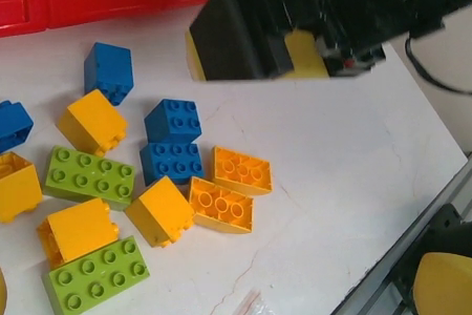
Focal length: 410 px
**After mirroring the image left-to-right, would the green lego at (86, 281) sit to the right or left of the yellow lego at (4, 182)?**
left

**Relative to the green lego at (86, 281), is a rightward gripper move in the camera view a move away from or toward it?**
away from

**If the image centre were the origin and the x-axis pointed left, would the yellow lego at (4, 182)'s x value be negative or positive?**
positive

